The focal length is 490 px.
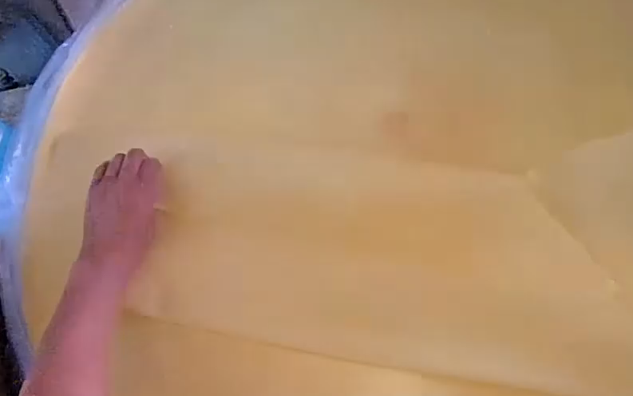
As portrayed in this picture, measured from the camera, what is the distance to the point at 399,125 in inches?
18.42

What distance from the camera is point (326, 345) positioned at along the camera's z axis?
1.322ft

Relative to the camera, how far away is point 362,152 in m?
0.462

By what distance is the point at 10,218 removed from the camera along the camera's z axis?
0.482m

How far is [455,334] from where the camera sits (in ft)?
1.247

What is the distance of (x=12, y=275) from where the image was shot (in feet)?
1.501

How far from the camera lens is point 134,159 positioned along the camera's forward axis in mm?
442
